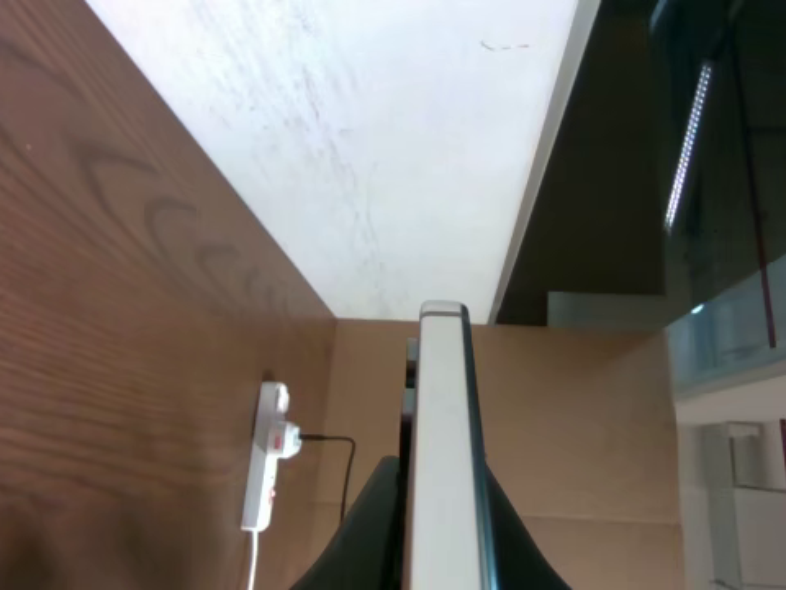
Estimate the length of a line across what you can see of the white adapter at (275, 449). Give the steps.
Actual span ≈ 20.6 cm
Endpoints: (264, 530), (284, 385)
Apparent span = √((284 − 264)² + (530 − 385)²) = 146 px
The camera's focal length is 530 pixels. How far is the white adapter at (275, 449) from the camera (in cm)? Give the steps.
Distance from the camera = focal length × actual span / apparent span = 530 × 20.6 / 146 = 74.8 cm
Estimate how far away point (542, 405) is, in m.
1.170
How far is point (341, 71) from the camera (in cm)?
44.2
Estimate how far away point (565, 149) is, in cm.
70.2
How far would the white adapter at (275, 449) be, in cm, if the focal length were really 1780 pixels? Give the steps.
Distance from the camera = focal length × actual span / apparent span = 1780 × 20.6 / 146 = 251.2 cm
